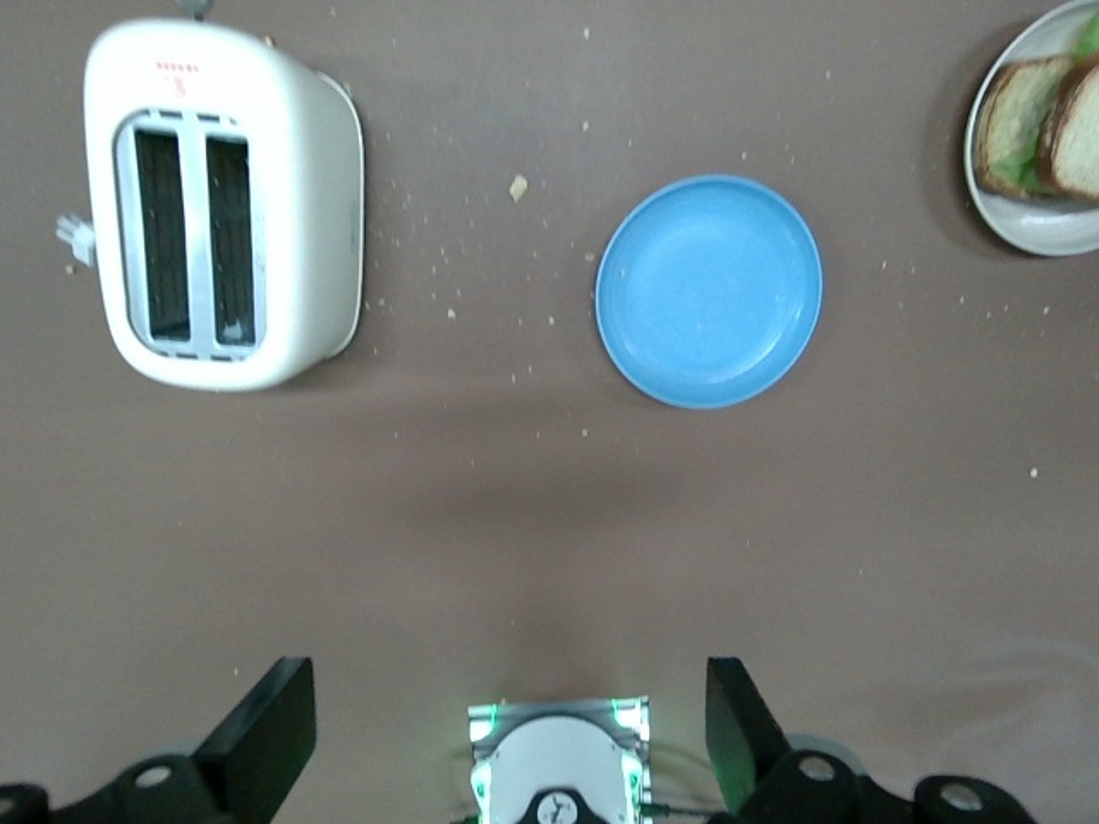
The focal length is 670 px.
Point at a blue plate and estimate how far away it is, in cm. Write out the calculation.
Location: (708, 284)
Endpoints: (625, 375), (792, 208)
Span in pixels = sqrt((792 - 625)^2 + (375 - 208)^2) = 236 px
True span ≈ 19.8 cm
Distance = focal length * true span / span in pixels = 670 * 19.8 / 236 = 56.2 cm
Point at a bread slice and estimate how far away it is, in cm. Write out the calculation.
Location: (1024, 86)
Endpoints: (979, 115), (1041, 126)
Span in pixels = sqrt((1041 - 979)^2 + (126 - 115)^2) = 63 px
True span ≈ 5.4 cm
Distance = focal length * true span / span in pixels = 670 * 5.4 / 63 = 57.4 cm
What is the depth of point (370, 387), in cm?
60.6
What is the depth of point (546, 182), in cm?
56.3
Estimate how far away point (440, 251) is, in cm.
57.5
